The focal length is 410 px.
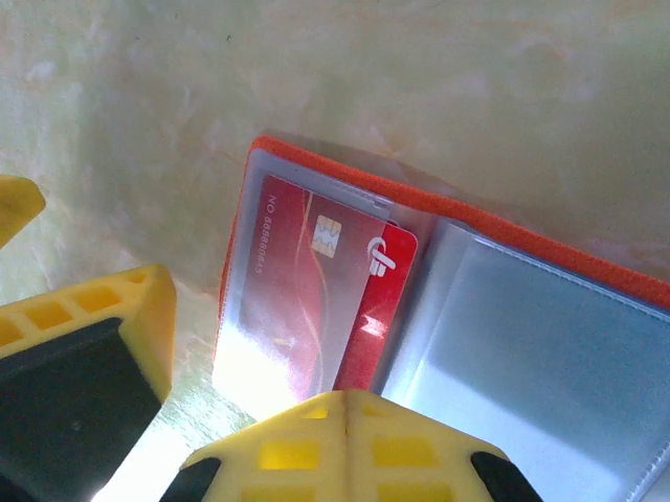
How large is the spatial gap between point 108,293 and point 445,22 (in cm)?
11.4

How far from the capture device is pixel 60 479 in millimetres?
98

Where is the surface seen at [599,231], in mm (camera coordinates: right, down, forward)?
(60, -5, 93)

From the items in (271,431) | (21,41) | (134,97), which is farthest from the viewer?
(21,41)

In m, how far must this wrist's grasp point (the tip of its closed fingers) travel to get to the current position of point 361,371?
0.035

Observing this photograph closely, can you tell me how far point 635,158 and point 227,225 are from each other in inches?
4.98

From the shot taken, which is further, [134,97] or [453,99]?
[134,97]

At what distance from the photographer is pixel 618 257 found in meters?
0.092

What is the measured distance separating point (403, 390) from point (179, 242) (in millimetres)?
110

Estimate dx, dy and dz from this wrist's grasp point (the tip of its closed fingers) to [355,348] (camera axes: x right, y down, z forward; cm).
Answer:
(0.4, -0.6, 3.4)

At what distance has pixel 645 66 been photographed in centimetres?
8.3

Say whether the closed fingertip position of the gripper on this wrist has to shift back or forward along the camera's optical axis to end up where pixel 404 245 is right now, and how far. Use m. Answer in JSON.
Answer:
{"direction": "forward", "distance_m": 0.019}

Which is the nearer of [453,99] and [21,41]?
[453,99]

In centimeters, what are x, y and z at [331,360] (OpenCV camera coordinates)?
(-0.2, 3.6, 13.3)

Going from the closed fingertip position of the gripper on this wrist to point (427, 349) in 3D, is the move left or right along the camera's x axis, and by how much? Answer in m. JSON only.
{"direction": "right", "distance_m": 0.023}

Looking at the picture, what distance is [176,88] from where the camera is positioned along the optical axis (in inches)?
6.14

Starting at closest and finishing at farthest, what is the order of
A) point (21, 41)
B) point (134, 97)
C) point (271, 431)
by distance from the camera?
point (271, 431) < point (134, 97) < point (21, 41)

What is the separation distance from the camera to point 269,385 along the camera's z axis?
0.155 m

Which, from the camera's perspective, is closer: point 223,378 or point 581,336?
point 581,336

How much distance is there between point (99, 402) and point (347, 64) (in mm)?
112

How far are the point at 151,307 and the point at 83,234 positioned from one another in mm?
129

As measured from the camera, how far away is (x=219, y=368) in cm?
17.0

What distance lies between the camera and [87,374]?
9.5 cm

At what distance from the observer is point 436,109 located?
107 mm

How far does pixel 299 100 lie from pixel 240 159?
3.2 cm

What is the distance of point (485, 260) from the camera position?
0.100 meters

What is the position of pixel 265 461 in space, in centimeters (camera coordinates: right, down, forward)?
(-1.3, 3.7, 7.1)
